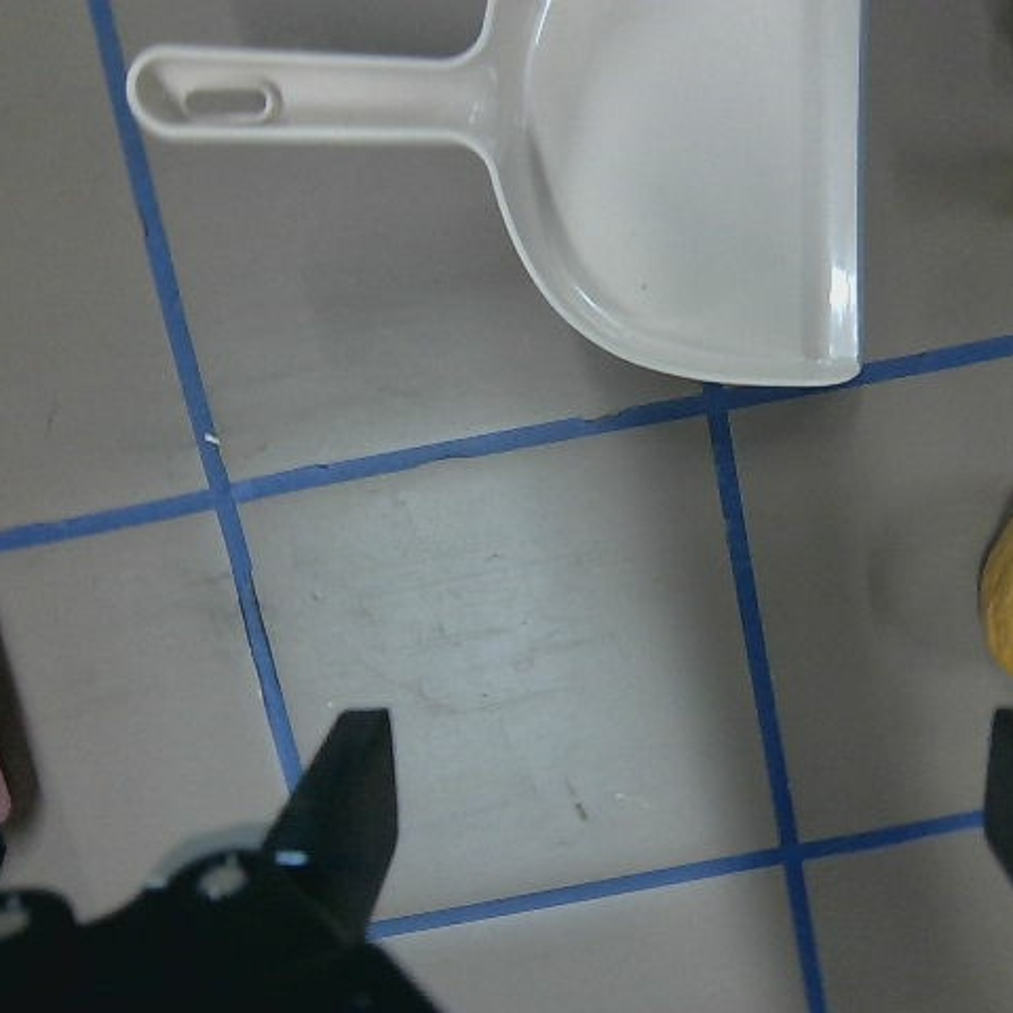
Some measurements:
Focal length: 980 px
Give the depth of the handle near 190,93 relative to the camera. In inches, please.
16.3 in
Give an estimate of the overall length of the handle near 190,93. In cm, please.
15.2 cm
